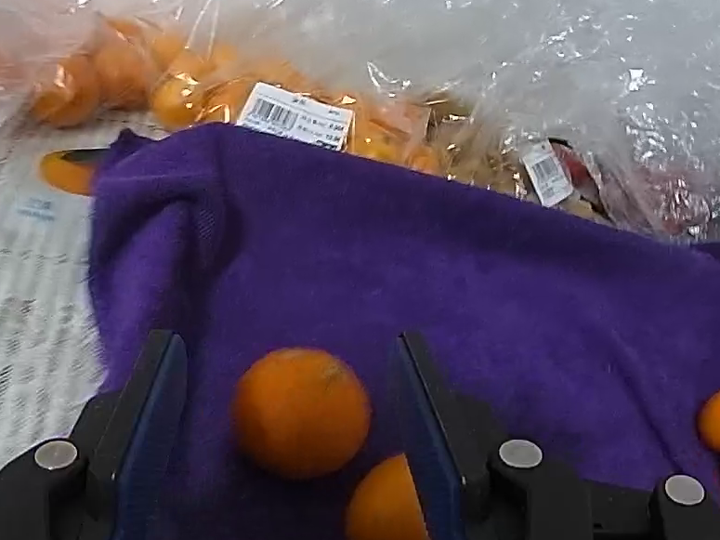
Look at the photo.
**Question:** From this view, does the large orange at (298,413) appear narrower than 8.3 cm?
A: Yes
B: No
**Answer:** A

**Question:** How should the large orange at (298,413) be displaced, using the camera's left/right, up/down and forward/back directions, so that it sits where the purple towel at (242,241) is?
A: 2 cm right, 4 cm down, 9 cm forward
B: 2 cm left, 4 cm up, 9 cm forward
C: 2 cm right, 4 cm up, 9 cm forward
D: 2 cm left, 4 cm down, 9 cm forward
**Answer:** B

